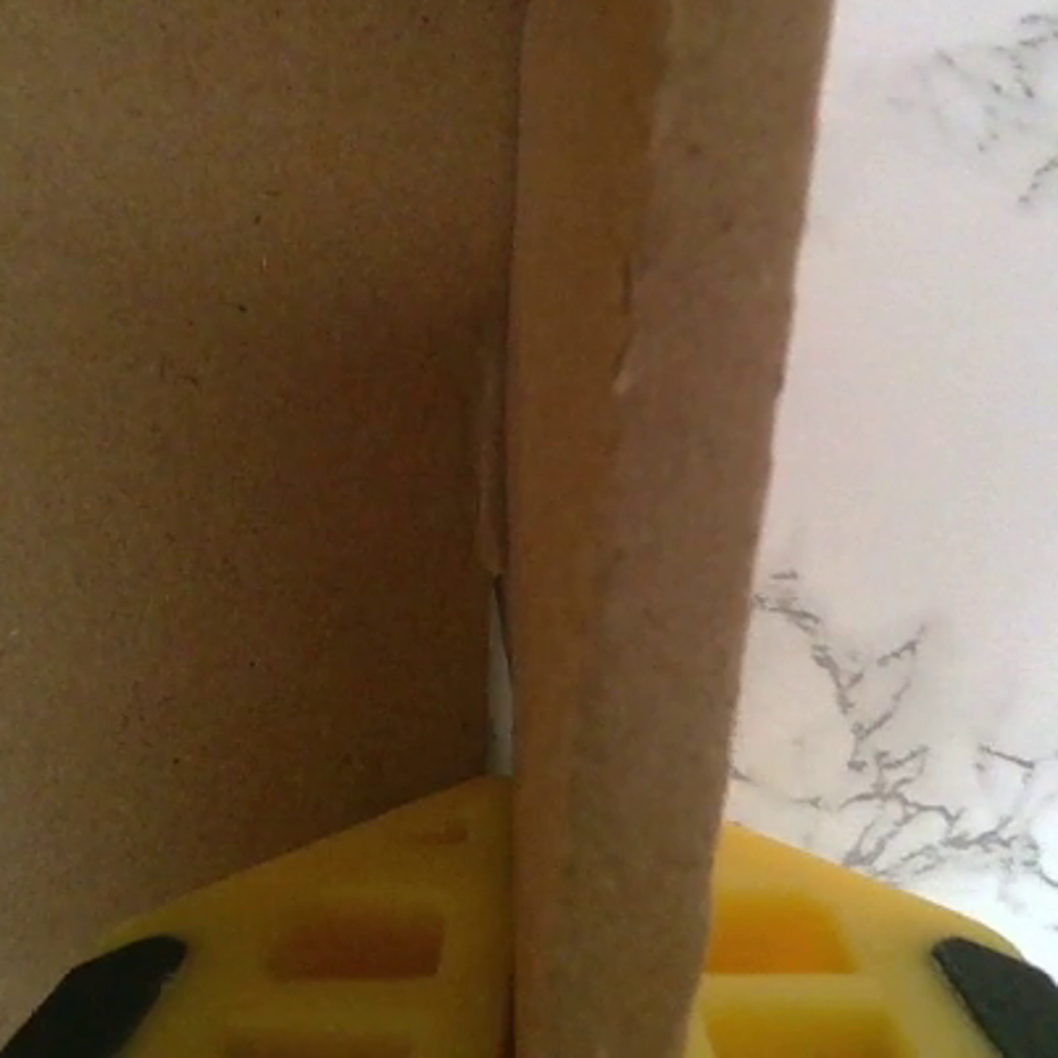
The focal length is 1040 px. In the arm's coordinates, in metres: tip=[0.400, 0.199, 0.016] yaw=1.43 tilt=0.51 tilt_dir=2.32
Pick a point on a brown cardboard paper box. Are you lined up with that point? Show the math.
Brown cardboard paper box: pixel (140, 111)
Where the gripper would land: (524, 785)
Gap right in the picture ≈ -0.035 m
Gap up in the picture ≈ 0.064 m
Picture right, in the arm's axes = (cos(yaw), sin(yaw)) = (cos(1.43), sin(1.43)) = (0.140, 0.990)
Picture up, in the arm's axes = (-sin(yaw), cos(yaw)) = (-0.990, 0.140)
Move = gap right × picture right + gap up × picture up = -0.035 × (0.140, 0.990) + 0.064 × (-0.990, 0.140) = (-0.068, -0.026) m
New position = tip + move = (0.400, 0.199) + (-0.068, -0.026) = (0.332, 0.173) m
Length of the move = √((-0.068)² + (-0.026)²) = 0.073 m
Lined up (within 0.02 m)? 0.073 ≥ 0.02, so no
